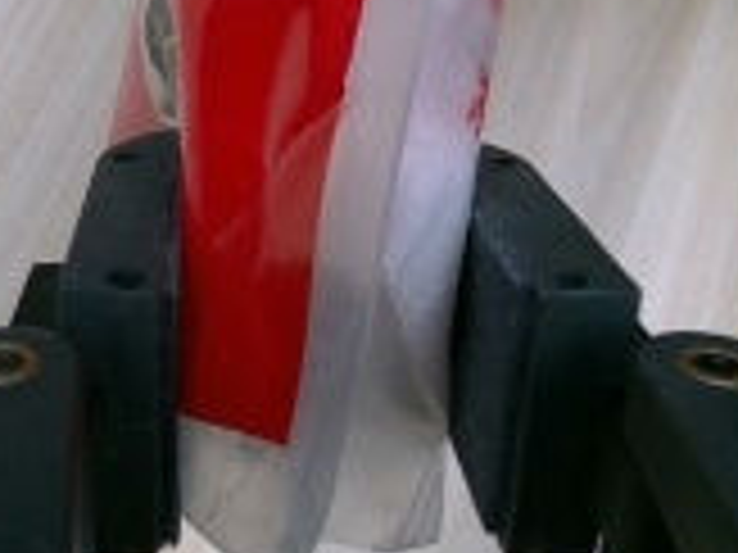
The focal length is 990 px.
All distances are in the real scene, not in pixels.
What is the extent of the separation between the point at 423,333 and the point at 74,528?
4.4 centimetres

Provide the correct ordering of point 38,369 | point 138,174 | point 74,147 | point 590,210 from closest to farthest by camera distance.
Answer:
point 38,369 → point 138,174 → point 74,147 → point 590,210

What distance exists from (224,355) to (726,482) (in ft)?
0.147

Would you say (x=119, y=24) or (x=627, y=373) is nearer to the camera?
(x=627, y=373)

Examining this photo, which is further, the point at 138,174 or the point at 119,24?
the point at 119,24

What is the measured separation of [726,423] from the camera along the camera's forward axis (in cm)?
7.5

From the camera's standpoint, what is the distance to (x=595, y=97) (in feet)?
0.998

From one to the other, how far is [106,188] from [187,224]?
11 mm

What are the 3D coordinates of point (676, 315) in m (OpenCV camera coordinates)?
(0.085, 0.010, 0.291)

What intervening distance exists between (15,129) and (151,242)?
18.9 centimetres

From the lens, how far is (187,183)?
0.097 m

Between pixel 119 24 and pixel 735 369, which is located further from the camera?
pixel 119 24

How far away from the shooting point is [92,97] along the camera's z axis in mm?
266

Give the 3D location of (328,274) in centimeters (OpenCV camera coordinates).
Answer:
(-0.4, 0.0, 9.0)

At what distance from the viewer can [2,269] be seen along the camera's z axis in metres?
0.248

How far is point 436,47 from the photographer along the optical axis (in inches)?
3.48

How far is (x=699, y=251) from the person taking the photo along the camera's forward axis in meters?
0.298

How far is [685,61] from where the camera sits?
1.034ft

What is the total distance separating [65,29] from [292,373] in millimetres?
210

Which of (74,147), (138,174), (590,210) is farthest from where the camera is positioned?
(590,210)

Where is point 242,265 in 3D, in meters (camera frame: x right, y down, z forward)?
(-0.012, -0.001, 0.092)

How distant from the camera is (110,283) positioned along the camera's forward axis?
0.084 m
